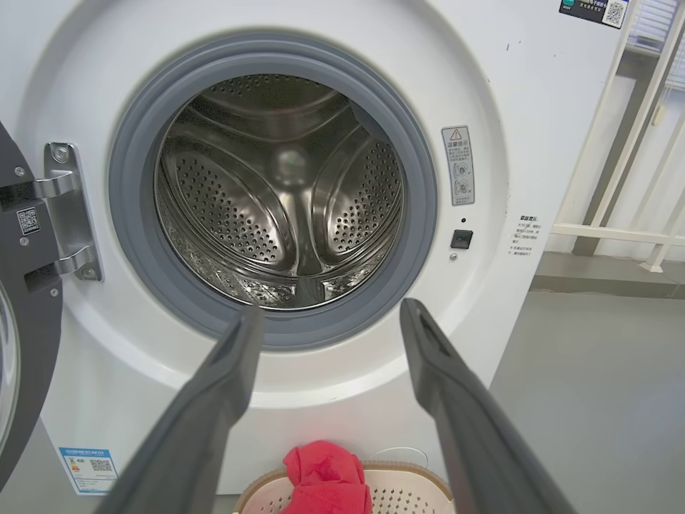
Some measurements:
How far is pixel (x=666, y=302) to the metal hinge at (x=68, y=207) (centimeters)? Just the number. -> 170.3
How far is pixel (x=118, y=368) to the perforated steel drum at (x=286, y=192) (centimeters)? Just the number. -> 38.5
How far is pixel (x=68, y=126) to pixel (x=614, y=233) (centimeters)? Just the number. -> 157.5
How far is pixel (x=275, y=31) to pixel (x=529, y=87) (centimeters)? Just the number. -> 21.9
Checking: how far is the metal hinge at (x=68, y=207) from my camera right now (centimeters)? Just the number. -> 29.3
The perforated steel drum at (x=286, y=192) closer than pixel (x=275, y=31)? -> No.
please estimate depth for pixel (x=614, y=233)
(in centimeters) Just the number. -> 126.4
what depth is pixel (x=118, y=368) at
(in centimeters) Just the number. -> 36.6
